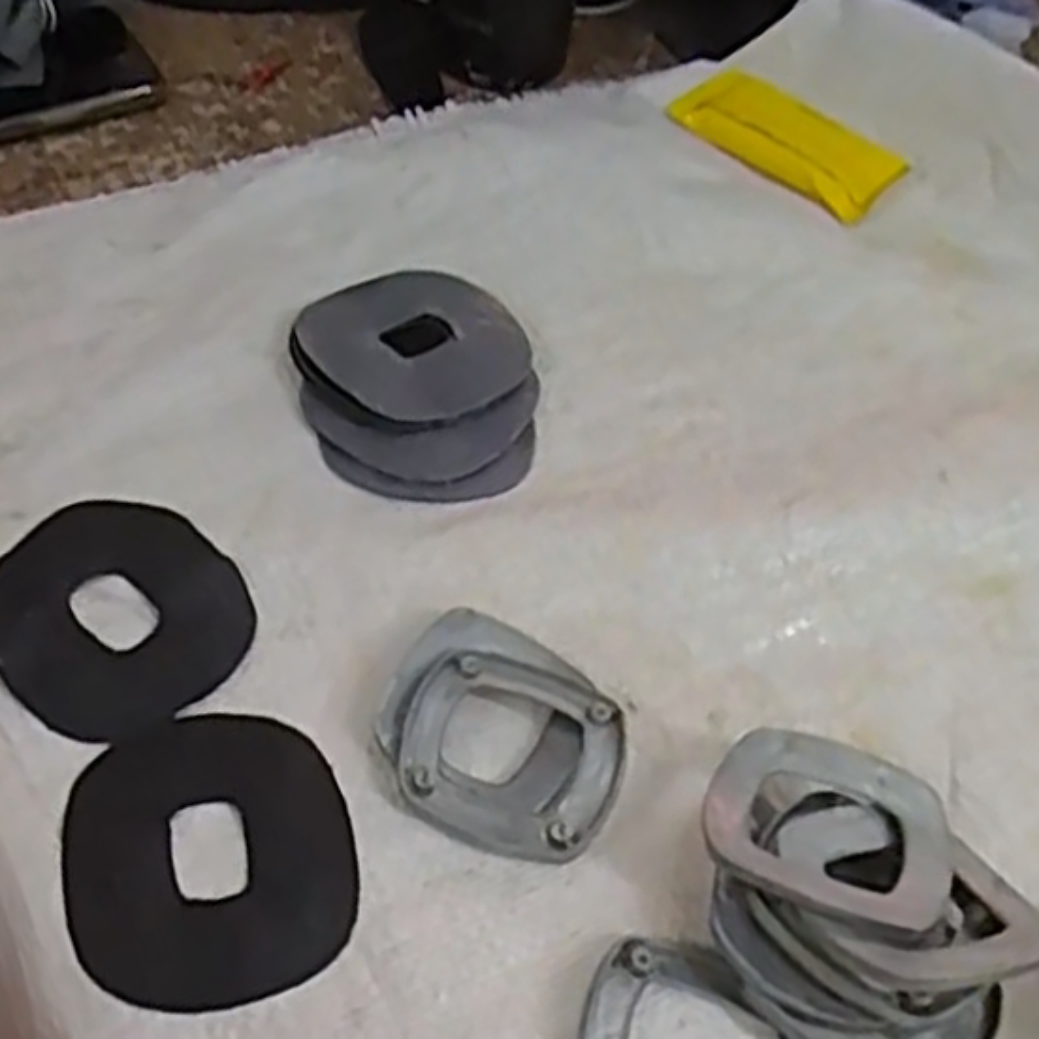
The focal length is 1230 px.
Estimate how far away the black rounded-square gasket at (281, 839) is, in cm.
33.4
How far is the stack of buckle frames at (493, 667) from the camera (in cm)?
35.9
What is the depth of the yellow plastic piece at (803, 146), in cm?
54.6
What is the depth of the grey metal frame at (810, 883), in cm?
32.6
